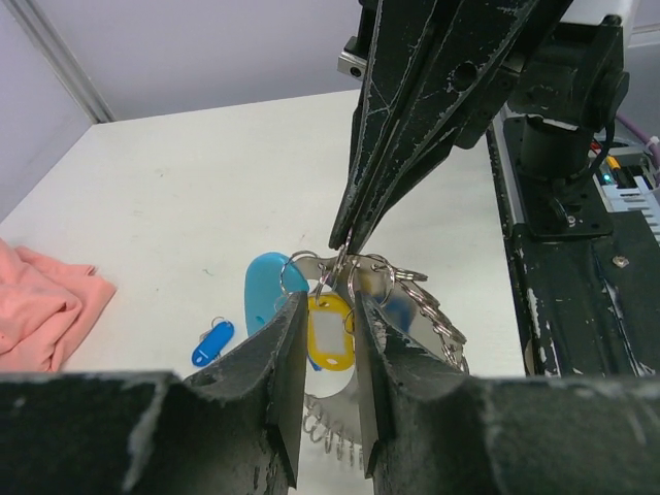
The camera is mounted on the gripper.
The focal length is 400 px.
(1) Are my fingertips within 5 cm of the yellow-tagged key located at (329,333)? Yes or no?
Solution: Yes
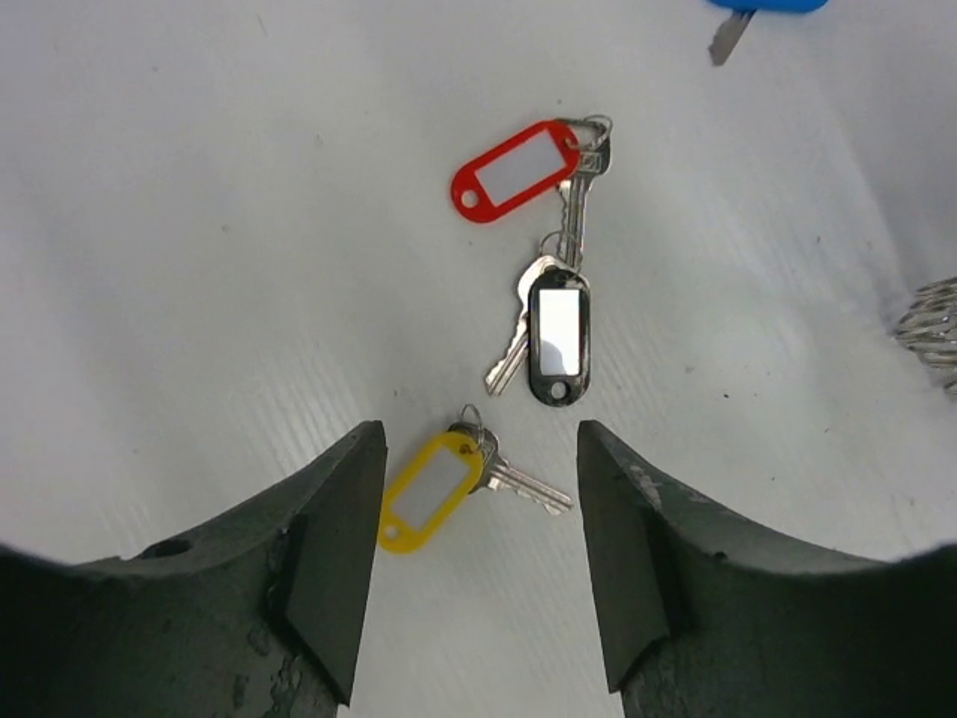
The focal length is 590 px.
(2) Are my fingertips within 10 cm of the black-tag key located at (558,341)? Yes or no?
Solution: Yes
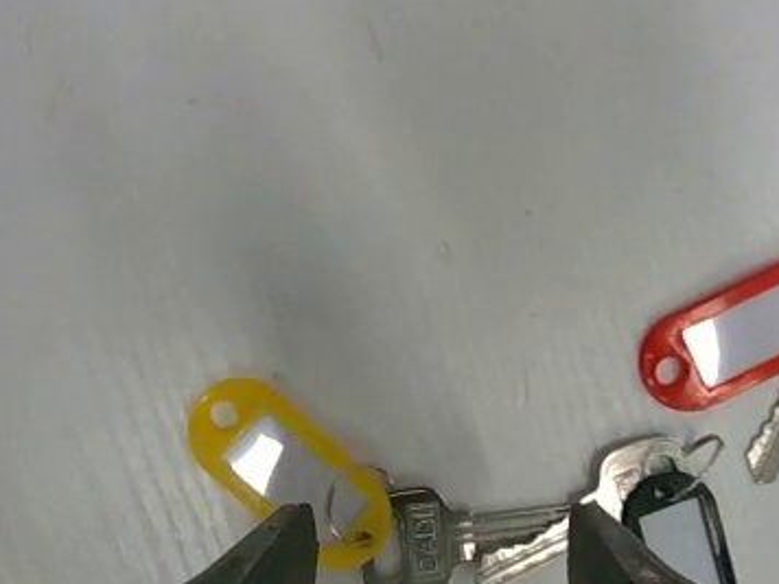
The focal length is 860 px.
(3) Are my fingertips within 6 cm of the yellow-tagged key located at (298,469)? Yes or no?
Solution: Yes
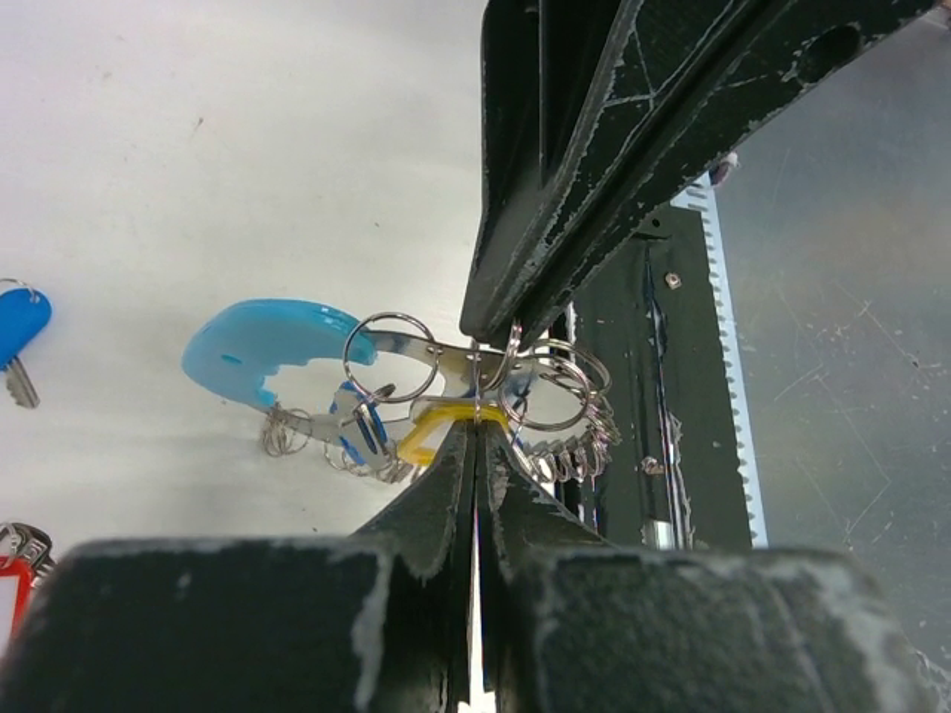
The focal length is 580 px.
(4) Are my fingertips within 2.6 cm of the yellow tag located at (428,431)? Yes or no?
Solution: Yes
